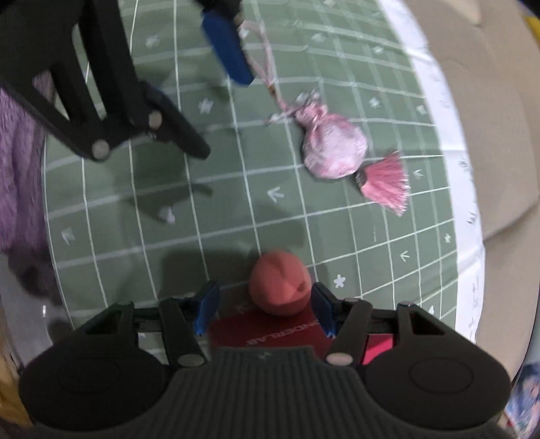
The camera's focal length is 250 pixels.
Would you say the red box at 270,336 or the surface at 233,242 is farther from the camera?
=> The surface at 233,242 is more distant.
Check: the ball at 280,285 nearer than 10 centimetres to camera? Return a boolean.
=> false
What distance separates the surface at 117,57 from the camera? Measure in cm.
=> I'd say 6.2 centimetres.
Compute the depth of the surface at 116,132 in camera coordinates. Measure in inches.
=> It's 3.0 inches away.
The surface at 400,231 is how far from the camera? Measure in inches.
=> Close to 10.3 inches.
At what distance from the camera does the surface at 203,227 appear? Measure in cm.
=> The camera is 20.8 centimetres from the surface at 203,227.
